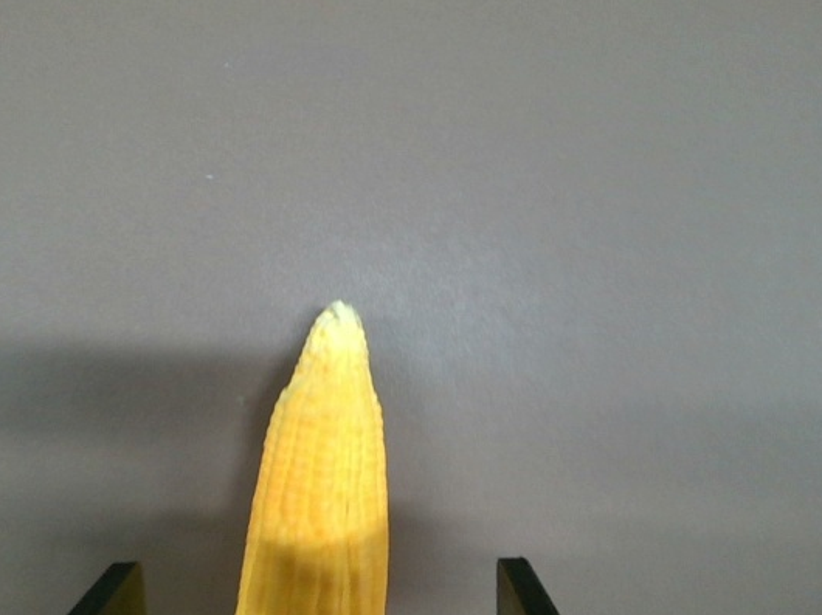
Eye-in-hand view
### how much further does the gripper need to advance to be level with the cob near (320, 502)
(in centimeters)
1.3 cm ahead.

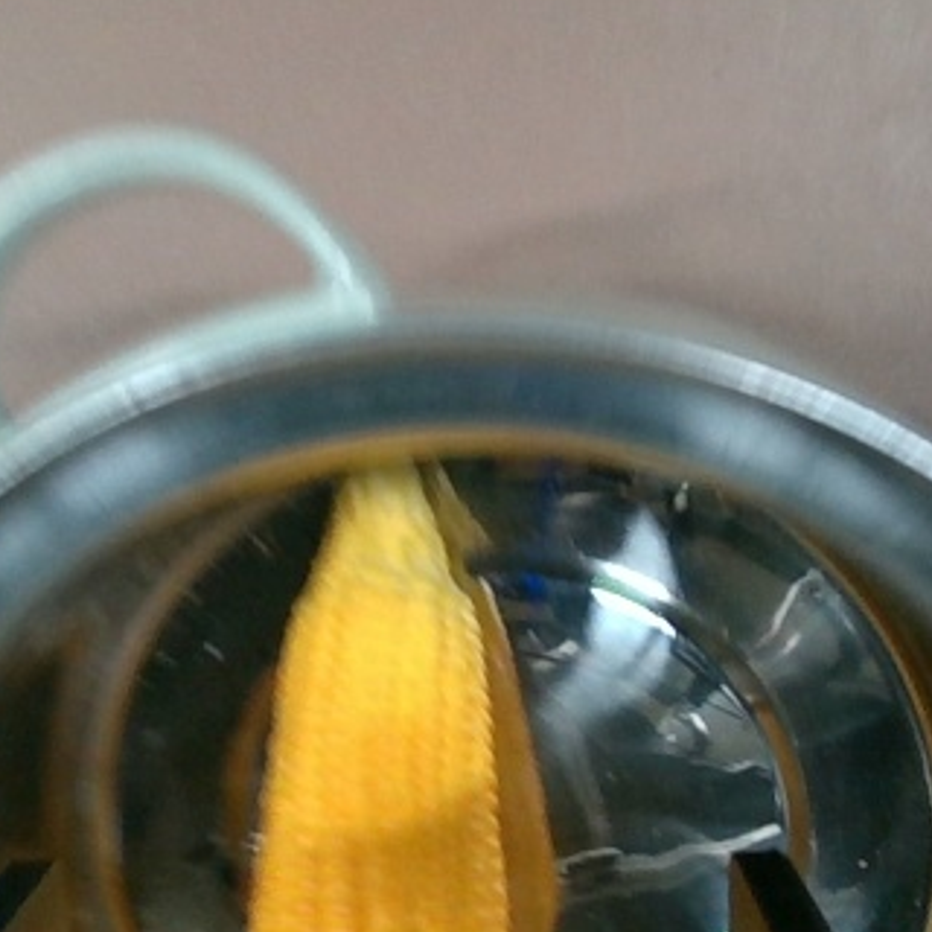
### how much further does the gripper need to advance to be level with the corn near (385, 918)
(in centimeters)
0.8 cm ahead.

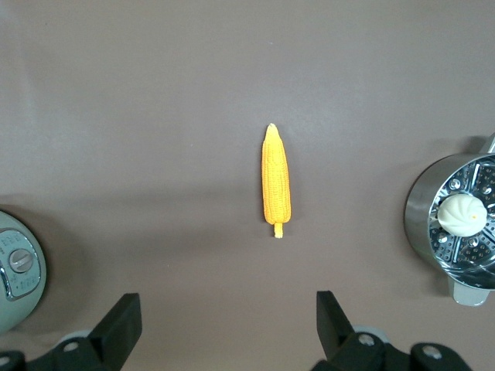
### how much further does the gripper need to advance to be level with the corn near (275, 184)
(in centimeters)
36.9 cm ahead.

